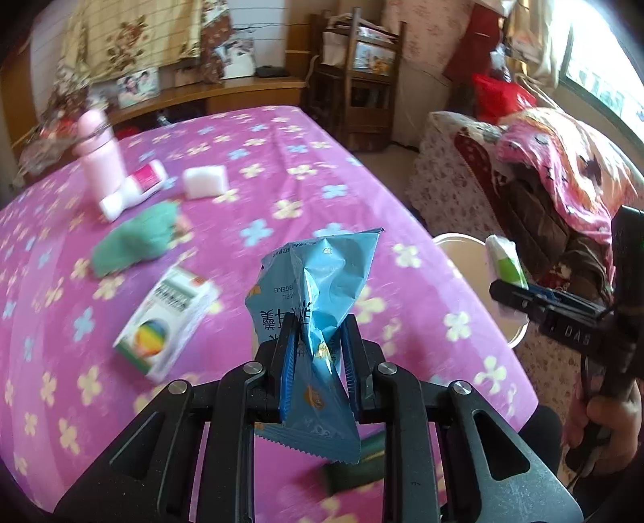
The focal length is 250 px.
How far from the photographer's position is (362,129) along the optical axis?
1297 millimetres

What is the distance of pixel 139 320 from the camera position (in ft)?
0.570

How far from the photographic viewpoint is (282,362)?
0.078 m

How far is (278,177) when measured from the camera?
1.223 feet

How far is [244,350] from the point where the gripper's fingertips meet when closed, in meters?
0.105

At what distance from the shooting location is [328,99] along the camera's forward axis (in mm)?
1323

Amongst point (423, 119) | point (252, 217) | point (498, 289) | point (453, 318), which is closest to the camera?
point (498, 289)

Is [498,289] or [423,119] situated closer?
[498,289]

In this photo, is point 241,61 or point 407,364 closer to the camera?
point 407,364

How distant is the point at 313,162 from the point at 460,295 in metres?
0.319

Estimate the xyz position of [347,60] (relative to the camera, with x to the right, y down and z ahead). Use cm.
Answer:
(15.5, -108.4, 99.4)

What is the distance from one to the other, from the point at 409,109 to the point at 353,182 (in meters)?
1.396

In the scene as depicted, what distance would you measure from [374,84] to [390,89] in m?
0.111

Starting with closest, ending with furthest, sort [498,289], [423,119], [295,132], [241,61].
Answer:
[498,289], [295,132], [241,61], [423,119]

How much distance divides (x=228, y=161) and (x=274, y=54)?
1.412 m

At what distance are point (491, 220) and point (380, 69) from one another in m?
1.127

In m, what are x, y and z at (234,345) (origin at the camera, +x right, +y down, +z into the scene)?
(-0.075, 0.073, 0.203)

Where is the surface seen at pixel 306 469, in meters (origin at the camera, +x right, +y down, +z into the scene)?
(-0.010, 0.160, 0.143)

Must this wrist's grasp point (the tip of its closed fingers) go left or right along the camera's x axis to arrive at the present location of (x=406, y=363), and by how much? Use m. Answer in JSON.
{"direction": "right", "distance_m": 0.082}

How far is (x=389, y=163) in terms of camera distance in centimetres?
138.8

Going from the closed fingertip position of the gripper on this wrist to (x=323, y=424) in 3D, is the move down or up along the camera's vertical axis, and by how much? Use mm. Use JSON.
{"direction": "down", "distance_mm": 27}

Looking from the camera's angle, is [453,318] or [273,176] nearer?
[453,318]

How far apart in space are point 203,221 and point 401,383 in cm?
30.2

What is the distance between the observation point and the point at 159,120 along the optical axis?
3.251ft

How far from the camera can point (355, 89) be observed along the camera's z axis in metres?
1.202

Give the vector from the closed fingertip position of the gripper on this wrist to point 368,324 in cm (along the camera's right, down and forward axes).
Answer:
(4.8, 2.4, 10.1)

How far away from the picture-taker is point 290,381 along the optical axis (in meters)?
0.080
